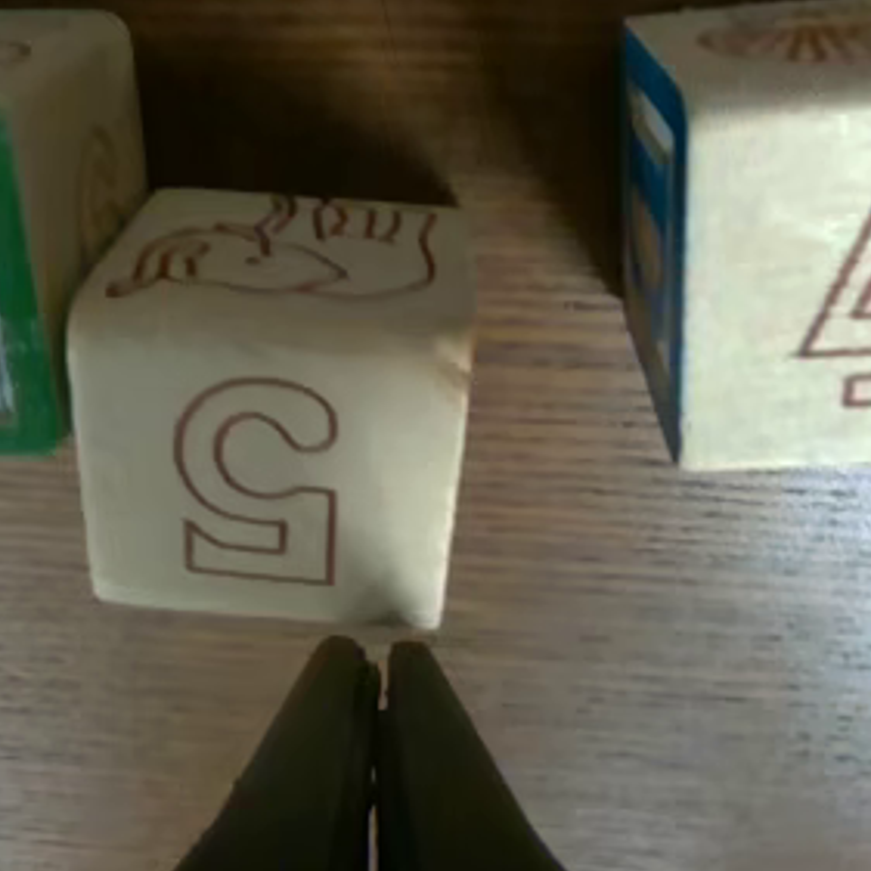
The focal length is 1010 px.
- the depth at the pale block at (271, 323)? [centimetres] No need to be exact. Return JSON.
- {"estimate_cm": 7}
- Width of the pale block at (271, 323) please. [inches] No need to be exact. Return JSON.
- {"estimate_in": 1}
